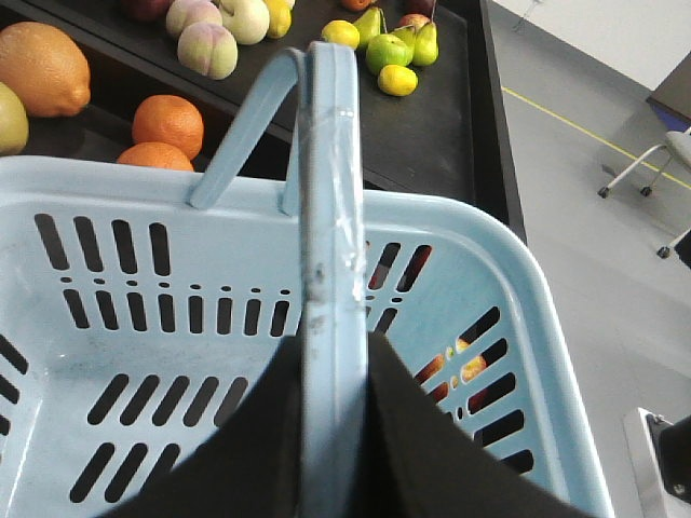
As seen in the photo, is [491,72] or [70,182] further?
[491,72]

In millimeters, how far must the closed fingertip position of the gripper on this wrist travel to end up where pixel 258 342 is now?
231

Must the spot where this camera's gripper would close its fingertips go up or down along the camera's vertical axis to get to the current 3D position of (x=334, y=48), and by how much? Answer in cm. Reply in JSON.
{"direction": "up", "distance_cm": 7.4}

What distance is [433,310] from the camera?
30.1cm

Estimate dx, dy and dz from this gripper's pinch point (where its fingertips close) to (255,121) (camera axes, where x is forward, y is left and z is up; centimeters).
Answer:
(7.7, 3.0, 7.4)

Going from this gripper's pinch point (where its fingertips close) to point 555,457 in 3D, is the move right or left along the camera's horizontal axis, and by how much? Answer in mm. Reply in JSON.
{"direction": "right", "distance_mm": 87}

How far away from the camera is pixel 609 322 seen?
211.9 cm

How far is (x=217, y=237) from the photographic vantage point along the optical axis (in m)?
0.261

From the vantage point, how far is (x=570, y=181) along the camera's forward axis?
2.951 m

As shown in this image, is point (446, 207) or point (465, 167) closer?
point (446, 207)

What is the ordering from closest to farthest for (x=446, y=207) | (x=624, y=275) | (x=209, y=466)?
(x=209, y=466) < (x=446, y=207) < (x=624, y=275)

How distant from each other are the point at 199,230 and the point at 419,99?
84.4cm

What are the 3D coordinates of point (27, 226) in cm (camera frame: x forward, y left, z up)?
(24.7, 14.2, 0.6)

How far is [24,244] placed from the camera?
25.5 cm

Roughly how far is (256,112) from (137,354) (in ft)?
0.697

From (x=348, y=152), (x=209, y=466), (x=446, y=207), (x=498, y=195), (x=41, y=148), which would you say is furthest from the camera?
(x=498, y=195)

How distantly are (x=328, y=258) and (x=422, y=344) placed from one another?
23.2 centimetres

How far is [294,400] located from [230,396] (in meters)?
0.271

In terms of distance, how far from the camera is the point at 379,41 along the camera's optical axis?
98.1 centimetres

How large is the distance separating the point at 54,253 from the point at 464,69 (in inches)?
45.49

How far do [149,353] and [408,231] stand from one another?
7.49 inches

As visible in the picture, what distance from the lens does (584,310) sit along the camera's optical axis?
2111 mm

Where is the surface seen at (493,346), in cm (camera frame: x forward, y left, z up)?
(26.5, -7.8, -5.4)

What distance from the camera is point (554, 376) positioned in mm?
225

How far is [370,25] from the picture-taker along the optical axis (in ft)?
3.336

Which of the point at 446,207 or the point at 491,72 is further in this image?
the point at 491,72

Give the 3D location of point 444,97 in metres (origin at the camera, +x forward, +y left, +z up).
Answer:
(1.093, -0.221, 0.288)
